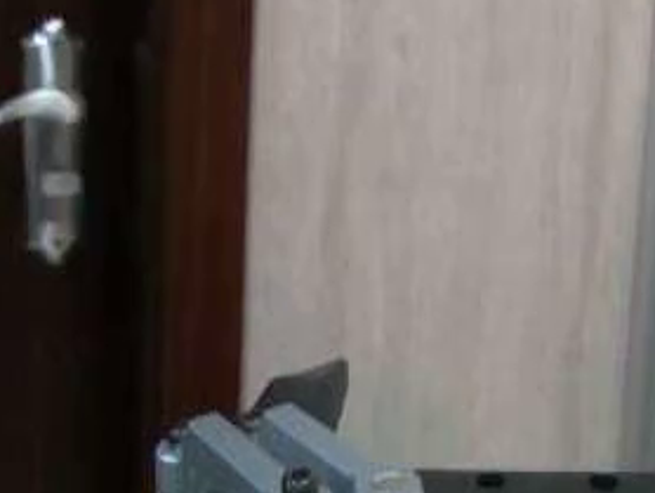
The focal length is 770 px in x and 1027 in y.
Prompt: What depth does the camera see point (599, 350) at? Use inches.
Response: 35.0 inches

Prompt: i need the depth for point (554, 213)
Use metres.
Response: 0.830 metres

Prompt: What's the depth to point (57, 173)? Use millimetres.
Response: 698 millimetres

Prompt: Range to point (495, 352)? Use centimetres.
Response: 82.2 centimetres

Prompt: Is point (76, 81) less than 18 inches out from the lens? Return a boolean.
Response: False

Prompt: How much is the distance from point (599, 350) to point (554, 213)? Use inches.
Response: 6.0 inches

